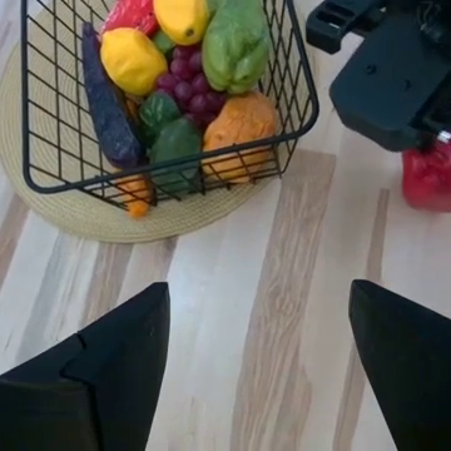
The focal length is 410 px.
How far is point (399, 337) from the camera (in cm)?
8.1
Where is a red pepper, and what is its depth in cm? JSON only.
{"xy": [441, 168], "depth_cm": 31.3}
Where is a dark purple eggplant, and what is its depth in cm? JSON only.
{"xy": [122, 148], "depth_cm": 36.3}
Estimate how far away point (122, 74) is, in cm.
37.9
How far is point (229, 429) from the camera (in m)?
0.349
